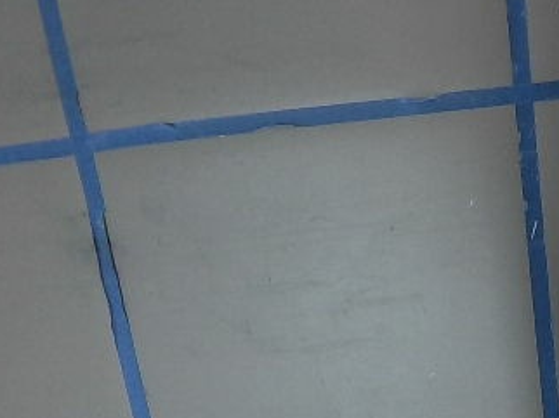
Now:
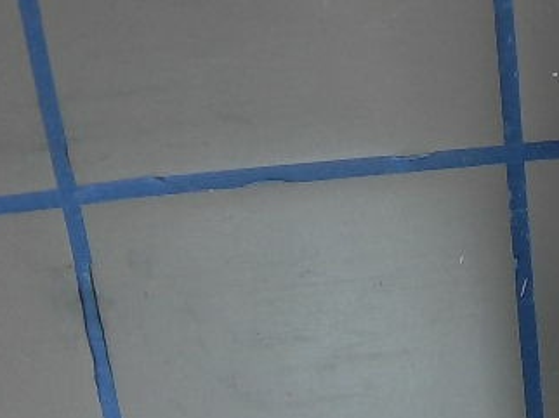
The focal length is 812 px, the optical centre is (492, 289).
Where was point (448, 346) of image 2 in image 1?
[460, 289]
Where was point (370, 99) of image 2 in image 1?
[378, 41]
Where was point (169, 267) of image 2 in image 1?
[181, 214]
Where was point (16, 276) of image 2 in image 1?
[31, 225]
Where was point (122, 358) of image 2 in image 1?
[137, 305]
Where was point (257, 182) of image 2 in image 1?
[267, 127]
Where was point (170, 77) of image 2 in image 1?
[179, 21]
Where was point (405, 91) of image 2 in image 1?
[413, 31]
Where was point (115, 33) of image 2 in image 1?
out of view
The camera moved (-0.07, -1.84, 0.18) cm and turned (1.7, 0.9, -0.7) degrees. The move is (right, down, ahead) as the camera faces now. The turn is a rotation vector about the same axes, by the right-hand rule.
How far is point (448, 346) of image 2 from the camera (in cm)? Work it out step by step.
In image 1: (460, 289)
Lens distortion: small
Corrected for the turn = (460, 289) rotated by (-1.7, -0.9, 0.7) degrees = (447, 313)
Shift in y = 313 − 346 = -33 px
Pixels from centre = 313 − 289 = 24 px
Depth = (focal length × move down − pixels from centre × move ahead) ÷ shift = (812 × (-1.84) − 24 × 0.18) ÷ (-33) = (-1494.08 − 4.32) ÷ (-33) = -1498.4 ÷ (-33) = 45.4 cm
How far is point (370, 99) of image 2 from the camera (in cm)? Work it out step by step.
In image 1: (378, 41)
Lens distortion: small
Corrected for the turn = (378, 41) rotated by (-1.7, -0.9, 0.7) degrees = (369, 65)
Shift in y = 65 − 99 = -34 px
Pixels from centre = 65 − 289 = -224 px
Depth = (focal length × move down − pixels from centre × move ahead) ÷ shift = (812 × (-1.84) − (-224) × 0.18) ÷ (-34) = (-1494.08 − (-40.32)) ÷ (-34) = -1453.76 ÷ (-34) = 42.8 cm
